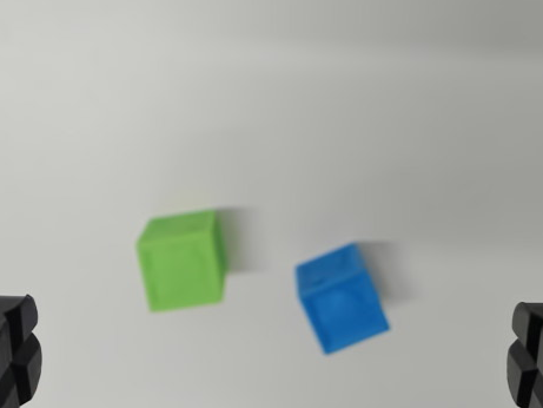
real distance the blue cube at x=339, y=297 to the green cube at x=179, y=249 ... 12.2 cm
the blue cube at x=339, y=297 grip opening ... 5.3 cm
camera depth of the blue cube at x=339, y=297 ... 44.0 cm
